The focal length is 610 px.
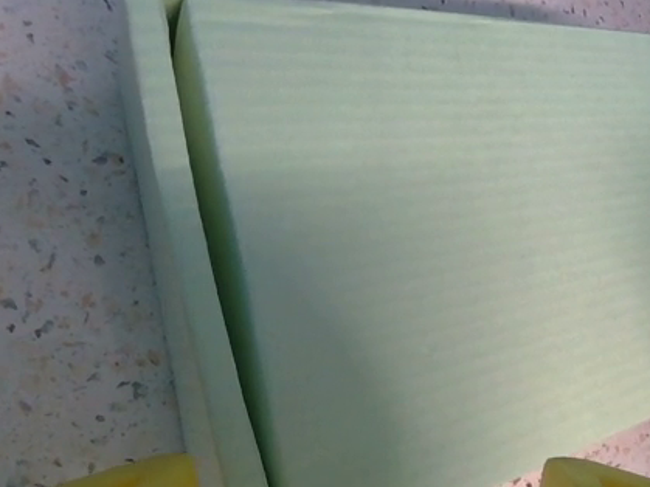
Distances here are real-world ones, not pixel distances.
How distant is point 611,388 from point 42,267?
0.418 feet

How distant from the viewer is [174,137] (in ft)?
0.344

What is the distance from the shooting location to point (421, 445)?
11.0cm

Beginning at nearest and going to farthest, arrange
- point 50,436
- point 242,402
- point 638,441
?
point 242,402 → point 50,436 → point 638,441

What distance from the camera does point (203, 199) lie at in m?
0.106

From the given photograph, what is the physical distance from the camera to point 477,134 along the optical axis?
0.434 ft

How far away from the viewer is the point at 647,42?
169 millimetres

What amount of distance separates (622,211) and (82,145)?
0.129m

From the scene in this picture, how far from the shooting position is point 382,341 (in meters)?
0.112

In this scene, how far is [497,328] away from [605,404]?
35 mm

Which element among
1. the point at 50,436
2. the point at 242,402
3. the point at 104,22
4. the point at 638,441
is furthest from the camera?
the point at 638,441

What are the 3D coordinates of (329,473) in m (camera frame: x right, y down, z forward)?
(0.001, 0.039, 0.101)

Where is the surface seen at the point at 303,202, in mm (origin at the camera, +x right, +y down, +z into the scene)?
(-4, -7, 110)

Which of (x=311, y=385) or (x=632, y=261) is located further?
(x=632, y=261)

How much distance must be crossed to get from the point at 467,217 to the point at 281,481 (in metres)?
0.064

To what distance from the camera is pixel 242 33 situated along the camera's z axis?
0.112 meters

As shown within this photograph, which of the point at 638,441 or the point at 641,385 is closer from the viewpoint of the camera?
the point at 641,385

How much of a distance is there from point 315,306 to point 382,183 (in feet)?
0.094

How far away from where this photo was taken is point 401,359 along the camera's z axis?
0.369 feet

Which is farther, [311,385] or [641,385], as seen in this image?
[641,385]

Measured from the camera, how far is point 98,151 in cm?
13.7

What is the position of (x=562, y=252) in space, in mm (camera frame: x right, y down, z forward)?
(55, 2, 136)

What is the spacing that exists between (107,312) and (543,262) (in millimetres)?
96
